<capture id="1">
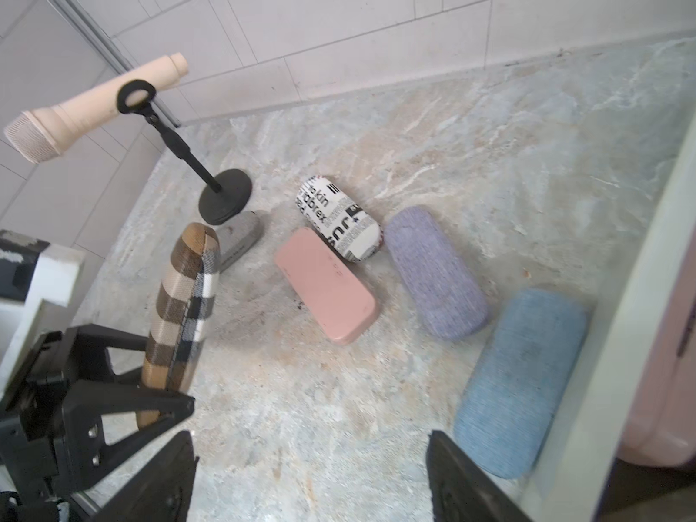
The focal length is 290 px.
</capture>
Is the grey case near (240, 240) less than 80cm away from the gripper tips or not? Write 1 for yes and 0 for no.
1
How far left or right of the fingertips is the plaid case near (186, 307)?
It's 9cm left.
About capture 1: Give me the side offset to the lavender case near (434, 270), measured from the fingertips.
I'd say 14cm right.
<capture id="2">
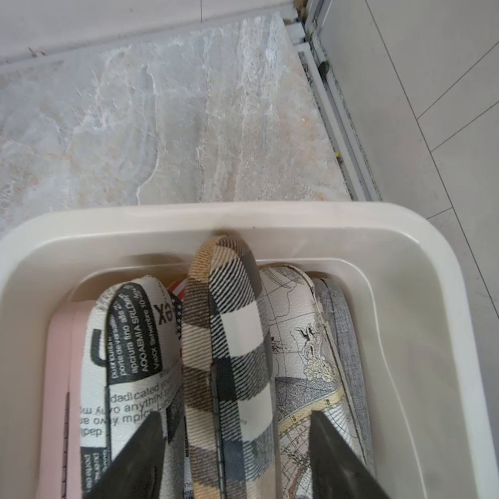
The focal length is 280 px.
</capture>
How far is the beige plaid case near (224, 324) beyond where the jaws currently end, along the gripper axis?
Roughly 2cm ahead of the tips.
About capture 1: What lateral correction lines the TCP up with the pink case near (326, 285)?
Just about 2cm right.
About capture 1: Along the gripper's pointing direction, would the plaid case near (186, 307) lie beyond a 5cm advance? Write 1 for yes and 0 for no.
1
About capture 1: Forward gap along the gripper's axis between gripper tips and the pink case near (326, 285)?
About 27cm along the axis.
